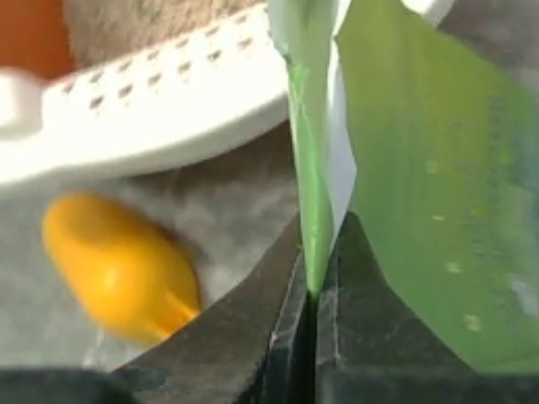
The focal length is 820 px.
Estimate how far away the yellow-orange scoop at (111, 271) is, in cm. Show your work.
Real size ≈ 5.8 cm
Opposite edges: (78, 304), (155, 228)
Size in pixels = √((155 - 78)² + (304 - 228)²) = 108 px
Depth = focal length × real size / size in pixels = 820 × 5.8 / 108 = 44.0 cm
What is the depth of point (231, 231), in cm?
47.5
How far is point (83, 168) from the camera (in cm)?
39.1
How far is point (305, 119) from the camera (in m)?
0.118
